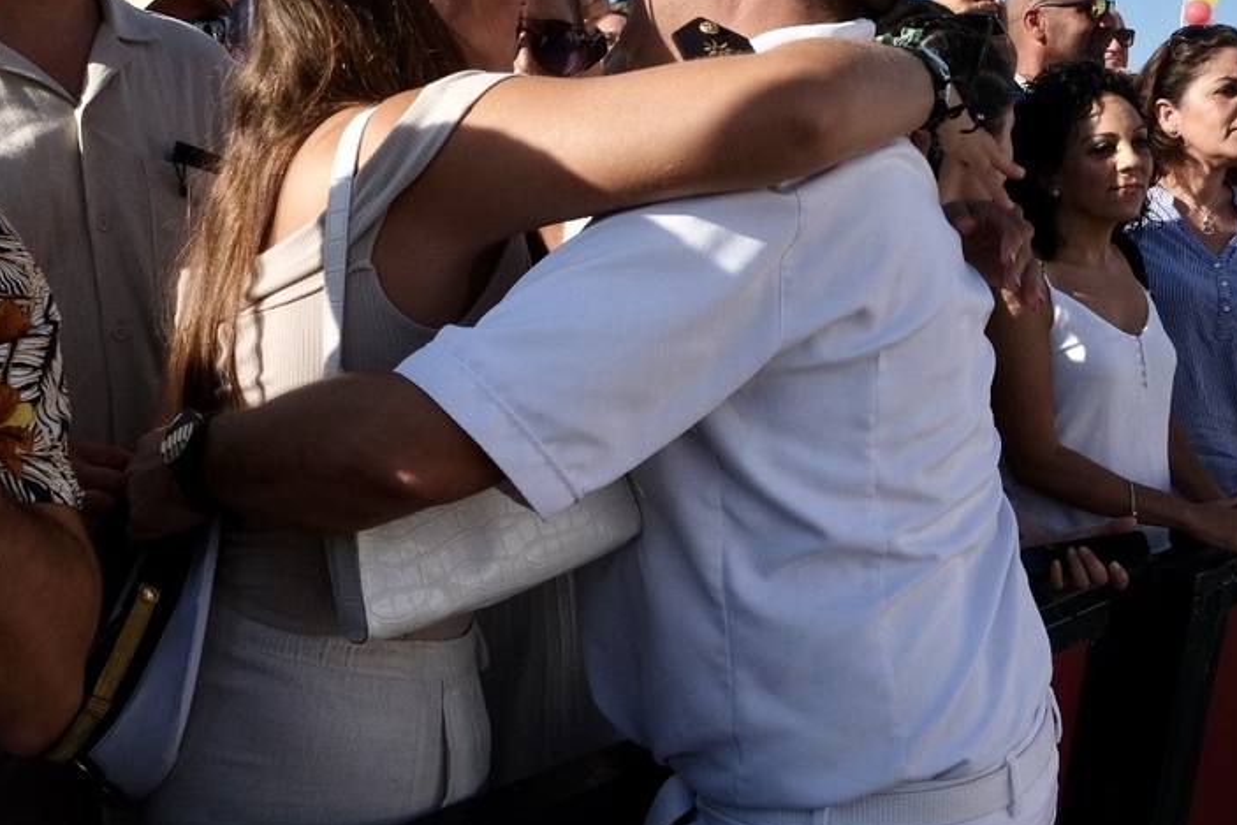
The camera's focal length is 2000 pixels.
What is the depth value of pixel (926, 785)? Roughly is fine.
5 ft
does the man wearing sunglasses at (750, 463) sit further than 3 ft away from the lens
Reply YES or NO.
YES
What's the depth to the white handbag? Roughly is fine.
5 ft
Estimate how far from the lens the woman with long brown hair at (412, 271) is. Roughly is fine.
5 ft
